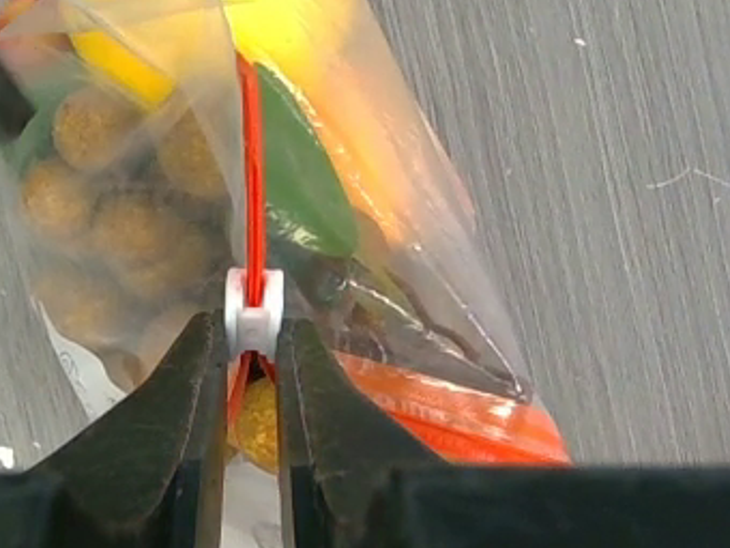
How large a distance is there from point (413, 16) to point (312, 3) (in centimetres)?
18.0

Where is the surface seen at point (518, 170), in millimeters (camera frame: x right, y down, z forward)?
(71, -49, 406)

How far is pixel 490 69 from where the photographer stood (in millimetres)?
399

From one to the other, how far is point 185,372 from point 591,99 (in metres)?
0.35

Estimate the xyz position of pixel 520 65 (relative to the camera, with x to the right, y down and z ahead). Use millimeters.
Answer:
(73, -99, 406)

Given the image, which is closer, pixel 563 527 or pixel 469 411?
pixel 563 527

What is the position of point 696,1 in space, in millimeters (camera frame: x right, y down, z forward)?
(169, -141, 448)

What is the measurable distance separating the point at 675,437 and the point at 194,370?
385 mm

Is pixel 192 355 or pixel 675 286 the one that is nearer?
pixel 192 355

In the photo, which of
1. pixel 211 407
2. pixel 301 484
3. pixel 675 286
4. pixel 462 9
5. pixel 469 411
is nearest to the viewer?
pixel 301 484

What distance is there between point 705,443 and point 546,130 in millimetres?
181

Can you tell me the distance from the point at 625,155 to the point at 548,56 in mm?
64

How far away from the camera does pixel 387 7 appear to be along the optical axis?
37.7cm

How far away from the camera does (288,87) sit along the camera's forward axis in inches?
7.84

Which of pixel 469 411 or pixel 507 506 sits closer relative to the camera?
pixel 507 506

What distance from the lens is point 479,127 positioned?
1.302ft

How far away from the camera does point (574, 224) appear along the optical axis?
41.9cm

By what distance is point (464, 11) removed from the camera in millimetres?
393

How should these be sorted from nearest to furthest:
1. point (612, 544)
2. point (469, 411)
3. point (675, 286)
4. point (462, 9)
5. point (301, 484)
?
point (612, 544)
point (301, 484)
point (469, 411)
point (462, 9)
point (675, 286)

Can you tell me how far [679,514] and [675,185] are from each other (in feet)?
1.43

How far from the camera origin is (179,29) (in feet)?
0.60

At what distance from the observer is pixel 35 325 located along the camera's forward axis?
31.8 cm

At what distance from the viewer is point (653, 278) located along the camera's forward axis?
439 mm
